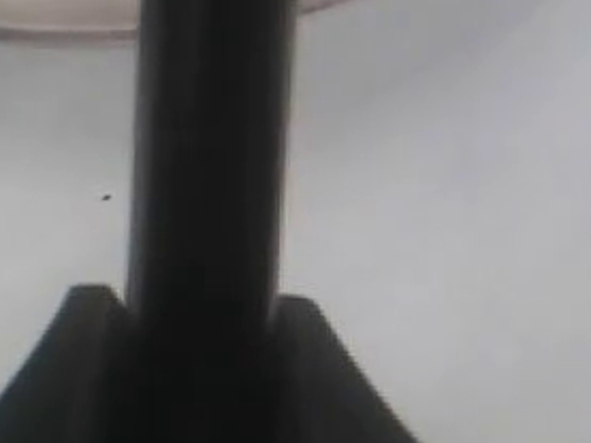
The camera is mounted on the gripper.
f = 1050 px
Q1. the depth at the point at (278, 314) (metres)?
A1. roughly 0.116 metres

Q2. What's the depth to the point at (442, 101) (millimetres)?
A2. roughly 226 millimetres

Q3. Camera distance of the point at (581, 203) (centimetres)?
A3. roughly 25.3 centimetres

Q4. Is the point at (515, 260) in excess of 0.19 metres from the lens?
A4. yes

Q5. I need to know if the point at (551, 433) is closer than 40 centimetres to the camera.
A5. yes

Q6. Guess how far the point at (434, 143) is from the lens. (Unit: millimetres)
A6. roughly 230 millimetres

